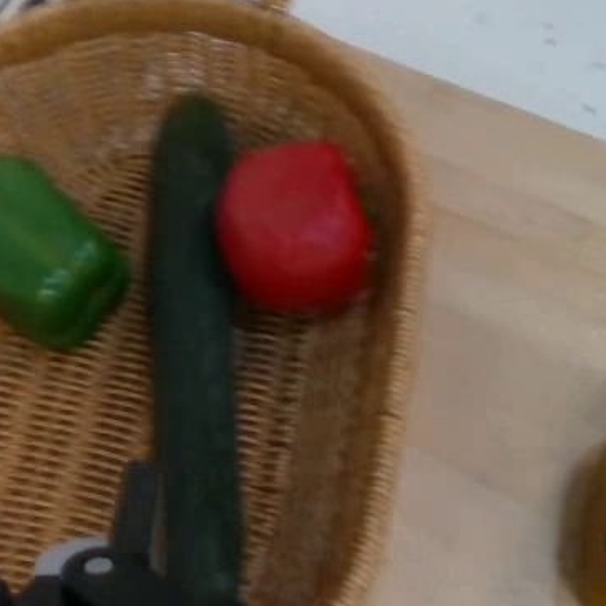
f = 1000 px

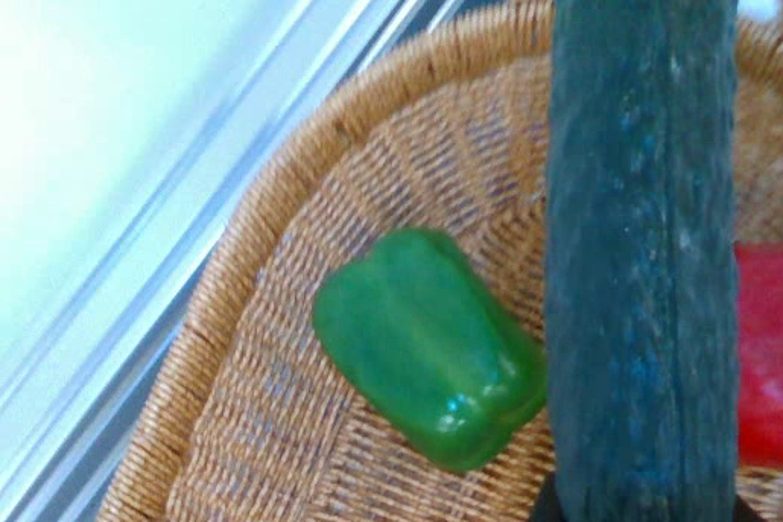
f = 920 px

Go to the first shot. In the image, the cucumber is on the left.
